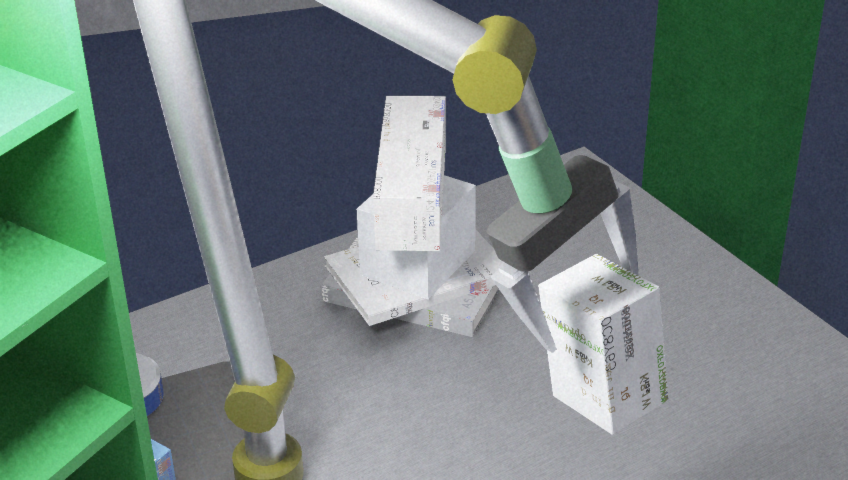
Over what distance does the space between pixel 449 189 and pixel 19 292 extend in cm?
59.6

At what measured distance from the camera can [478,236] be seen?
1.68m

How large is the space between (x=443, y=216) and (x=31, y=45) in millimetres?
597

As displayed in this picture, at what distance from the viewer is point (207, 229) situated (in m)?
1.22

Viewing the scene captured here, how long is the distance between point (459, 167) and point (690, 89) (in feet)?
2.41

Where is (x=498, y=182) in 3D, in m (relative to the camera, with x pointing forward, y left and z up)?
(1.838, -0.097, 0.075)

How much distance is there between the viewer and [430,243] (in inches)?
58.61

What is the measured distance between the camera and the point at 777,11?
7.527 feet

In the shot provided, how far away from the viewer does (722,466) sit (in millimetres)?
1414

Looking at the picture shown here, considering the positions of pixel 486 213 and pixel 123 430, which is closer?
pixel 123 430

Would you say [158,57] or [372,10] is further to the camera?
[158,57]

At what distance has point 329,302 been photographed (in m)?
1.64

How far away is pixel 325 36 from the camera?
144.39 inches

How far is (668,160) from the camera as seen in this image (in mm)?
2672

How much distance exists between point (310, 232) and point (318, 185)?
0.18m

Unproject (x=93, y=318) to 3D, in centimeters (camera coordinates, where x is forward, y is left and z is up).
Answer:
(120.1, 28.1, -6.7)

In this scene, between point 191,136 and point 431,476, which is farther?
point 431,476
